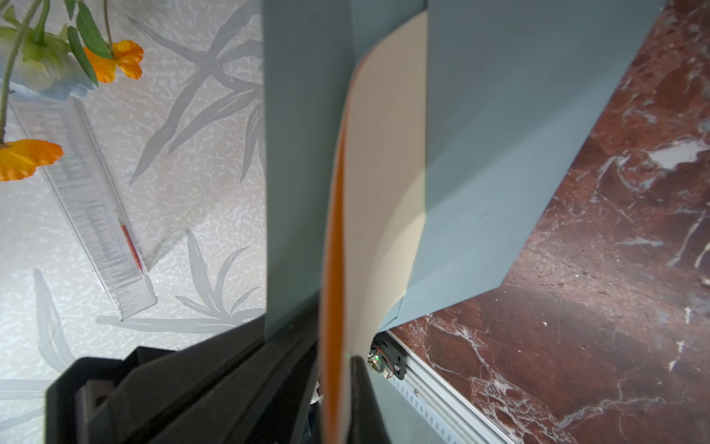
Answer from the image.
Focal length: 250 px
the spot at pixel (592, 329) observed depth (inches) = 8.4
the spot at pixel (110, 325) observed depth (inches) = 20.5
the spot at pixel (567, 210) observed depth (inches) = 8.0
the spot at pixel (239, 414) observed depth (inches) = 3.0
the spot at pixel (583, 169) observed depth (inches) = 7.4
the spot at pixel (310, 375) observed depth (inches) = 4.2
